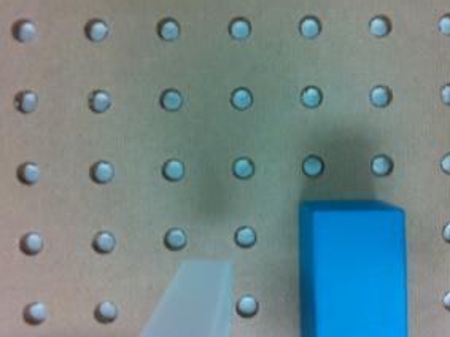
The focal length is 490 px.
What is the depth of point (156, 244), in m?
0.18
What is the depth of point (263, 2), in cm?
17.5
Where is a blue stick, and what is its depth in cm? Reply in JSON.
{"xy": [355, 272], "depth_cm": 14.9}
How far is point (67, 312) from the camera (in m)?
0.17
